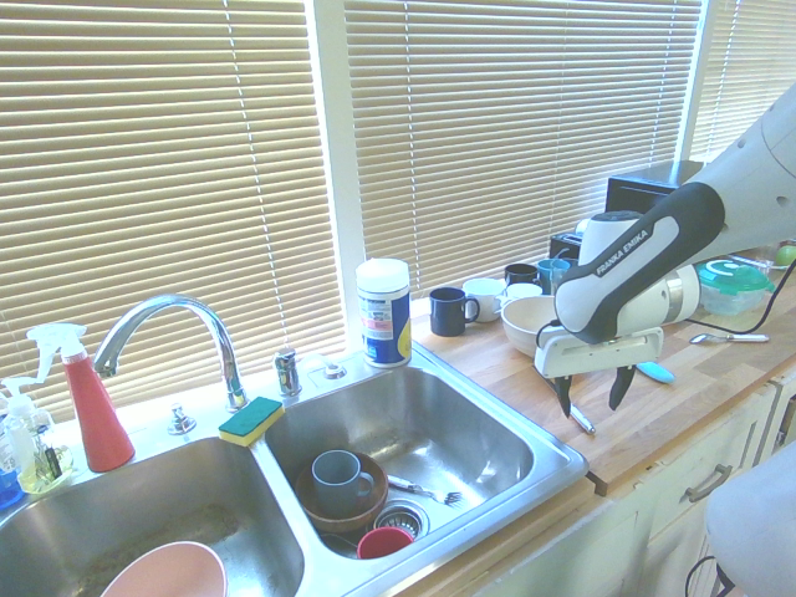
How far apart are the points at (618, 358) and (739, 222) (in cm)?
38.0
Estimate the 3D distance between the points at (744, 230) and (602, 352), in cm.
35.9
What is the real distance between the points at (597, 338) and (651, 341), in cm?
23.3
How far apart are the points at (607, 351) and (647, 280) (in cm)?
28.5
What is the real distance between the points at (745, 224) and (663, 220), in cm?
6.7
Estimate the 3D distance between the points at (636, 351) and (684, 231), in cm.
36.0
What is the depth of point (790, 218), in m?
0.416
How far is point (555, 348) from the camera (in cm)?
74.9
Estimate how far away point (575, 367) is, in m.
0.770
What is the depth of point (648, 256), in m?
0.498
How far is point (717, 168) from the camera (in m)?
0.448
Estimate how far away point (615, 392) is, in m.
0.825
